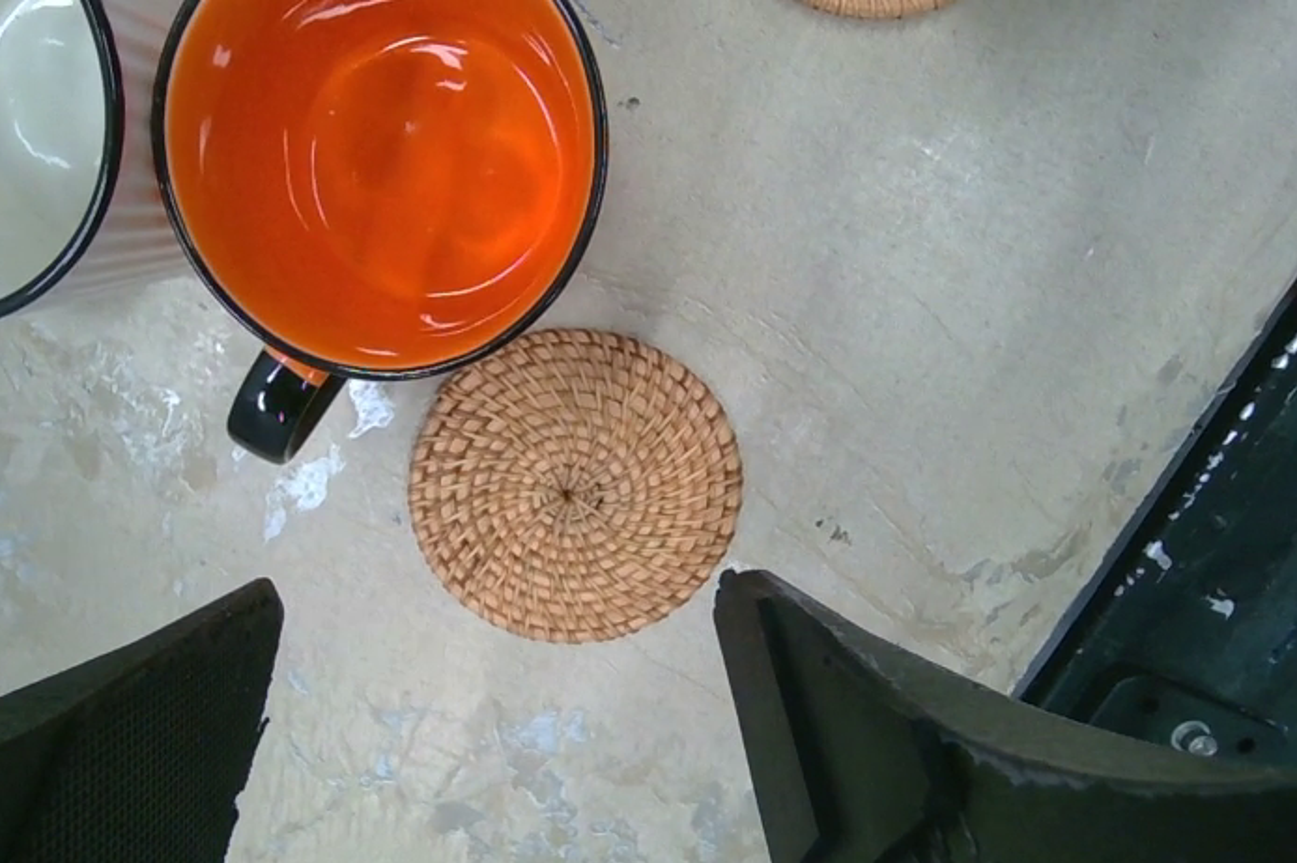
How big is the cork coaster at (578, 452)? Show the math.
Actual size: about 10.6 cm
Edges: (410, 486), (741, 486)
Apparent size = 741 - 410 = 331 px
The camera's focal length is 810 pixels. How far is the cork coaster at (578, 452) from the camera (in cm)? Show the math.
Depth = focal length * actual size / apparent size = 810 * 10.6 / 331 = 25.9 cm
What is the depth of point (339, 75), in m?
0.219
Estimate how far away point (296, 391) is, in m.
0.181
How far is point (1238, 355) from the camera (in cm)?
25.0
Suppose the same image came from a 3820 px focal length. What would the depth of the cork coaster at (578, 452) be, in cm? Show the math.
Depth = focal length * actual size / apparent size = 3820 * 10.6 / 331 = 122.3 cm
